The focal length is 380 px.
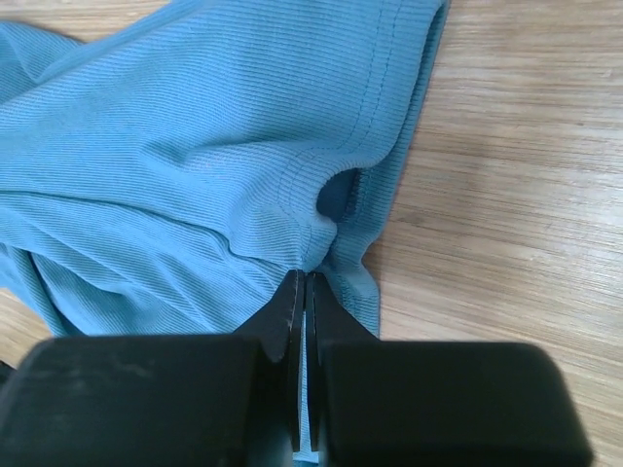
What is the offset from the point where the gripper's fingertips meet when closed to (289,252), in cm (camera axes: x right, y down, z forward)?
(-0.7, -1.0, 0.5)

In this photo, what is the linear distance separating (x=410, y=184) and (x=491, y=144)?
3.0cm

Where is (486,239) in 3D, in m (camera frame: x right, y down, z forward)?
(0.061, 0.002, 0.133)

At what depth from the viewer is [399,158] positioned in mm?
134

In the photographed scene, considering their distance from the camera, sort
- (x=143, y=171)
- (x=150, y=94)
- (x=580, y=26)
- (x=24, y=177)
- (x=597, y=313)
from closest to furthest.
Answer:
(x=580, y=26)
(x=597, y=313)
(x=150, y=94)
(x=143, y=171)
(x=24, y=177)

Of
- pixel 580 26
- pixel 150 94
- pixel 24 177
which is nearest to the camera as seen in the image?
pixel 580 26

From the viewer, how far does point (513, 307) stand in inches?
5.41

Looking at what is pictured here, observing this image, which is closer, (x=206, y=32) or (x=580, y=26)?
(x=580, y=26)

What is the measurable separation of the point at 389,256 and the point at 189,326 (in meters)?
0.125

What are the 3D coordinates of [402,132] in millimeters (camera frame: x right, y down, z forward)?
(31, -34, 130)

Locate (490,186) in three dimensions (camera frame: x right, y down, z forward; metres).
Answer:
(0.059, -0.016, 0.127)

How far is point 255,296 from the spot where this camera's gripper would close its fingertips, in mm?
41

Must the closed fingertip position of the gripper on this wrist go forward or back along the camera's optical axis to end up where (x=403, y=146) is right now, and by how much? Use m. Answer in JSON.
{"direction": "back", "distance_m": 0.018}

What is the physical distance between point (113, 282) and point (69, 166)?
71mm

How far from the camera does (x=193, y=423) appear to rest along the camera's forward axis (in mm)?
30

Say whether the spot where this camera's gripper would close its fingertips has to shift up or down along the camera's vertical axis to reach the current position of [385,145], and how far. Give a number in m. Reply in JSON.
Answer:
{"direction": "up", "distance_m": 0.048}

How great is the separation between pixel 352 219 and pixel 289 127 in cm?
4.3

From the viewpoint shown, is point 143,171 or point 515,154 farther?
point 143,171

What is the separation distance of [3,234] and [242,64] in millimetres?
213

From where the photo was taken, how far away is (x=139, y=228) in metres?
0.199

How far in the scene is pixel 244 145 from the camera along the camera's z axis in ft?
0.485

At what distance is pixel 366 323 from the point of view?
6.44 inches

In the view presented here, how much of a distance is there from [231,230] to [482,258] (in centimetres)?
10.4

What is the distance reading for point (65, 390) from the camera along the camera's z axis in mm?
32

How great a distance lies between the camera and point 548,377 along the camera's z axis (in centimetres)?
3.3

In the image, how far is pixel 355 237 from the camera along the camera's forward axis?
145mm
